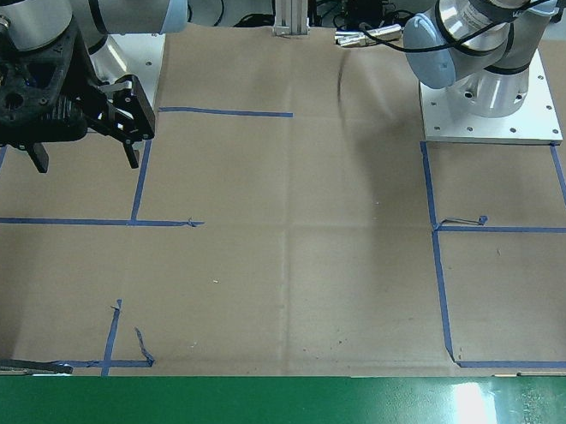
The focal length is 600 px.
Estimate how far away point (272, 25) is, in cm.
116.3
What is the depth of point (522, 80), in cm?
107.0
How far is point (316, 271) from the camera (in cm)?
93.3
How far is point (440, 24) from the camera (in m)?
0.866
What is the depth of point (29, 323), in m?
0.867
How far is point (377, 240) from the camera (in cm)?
96.6
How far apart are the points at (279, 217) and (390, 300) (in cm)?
23.2
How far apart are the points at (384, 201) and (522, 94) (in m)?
0.349
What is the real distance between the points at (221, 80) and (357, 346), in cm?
59.4
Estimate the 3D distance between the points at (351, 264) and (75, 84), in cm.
52.7
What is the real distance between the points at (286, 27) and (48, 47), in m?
0.780
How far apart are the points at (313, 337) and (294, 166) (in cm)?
32.1
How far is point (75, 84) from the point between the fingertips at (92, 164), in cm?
13.7
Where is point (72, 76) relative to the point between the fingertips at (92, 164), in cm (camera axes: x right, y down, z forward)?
3.7, -4.8, -13.2
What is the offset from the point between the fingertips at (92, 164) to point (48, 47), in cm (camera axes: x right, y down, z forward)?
3.2, -6.0, -16.3
